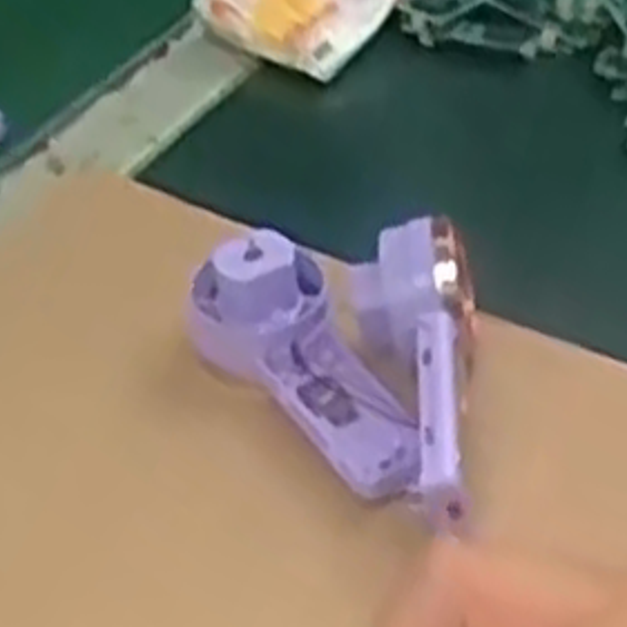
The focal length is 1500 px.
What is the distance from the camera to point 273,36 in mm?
550

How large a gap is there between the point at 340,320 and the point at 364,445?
41mm

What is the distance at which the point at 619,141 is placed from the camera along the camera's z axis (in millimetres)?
500

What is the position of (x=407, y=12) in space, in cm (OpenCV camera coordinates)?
(3.4, -10.8, 55.1)

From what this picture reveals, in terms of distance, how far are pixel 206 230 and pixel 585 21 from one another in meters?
0.167

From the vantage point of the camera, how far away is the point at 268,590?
36.6cm

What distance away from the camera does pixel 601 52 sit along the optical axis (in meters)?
0.529

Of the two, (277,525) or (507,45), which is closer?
(277,525)

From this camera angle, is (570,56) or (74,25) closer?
(570,56)

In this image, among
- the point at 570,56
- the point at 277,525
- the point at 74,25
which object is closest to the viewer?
the point at 277,525

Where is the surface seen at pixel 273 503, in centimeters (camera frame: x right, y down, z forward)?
(-1.0, 4.9, 38.5)

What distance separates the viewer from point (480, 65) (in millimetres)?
543

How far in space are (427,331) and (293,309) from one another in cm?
4.7

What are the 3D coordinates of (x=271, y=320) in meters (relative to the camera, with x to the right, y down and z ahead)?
(-0.011, 0.002, 0.413)

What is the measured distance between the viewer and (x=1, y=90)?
800mm

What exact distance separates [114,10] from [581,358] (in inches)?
17.28

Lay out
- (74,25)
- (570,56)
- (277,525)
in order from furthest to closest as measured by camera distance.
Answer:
(74,25) > (570,56) > (277,525)

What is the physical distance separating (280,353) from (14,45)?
43.3cm

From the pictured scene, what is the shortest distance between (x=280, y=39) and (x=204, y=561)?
0.235 metres

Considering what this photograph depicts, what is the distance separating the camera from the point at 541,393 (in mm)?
407

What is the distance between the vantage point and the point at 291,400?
40.5 cm

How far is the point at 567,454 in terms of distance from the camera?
1.284 feet
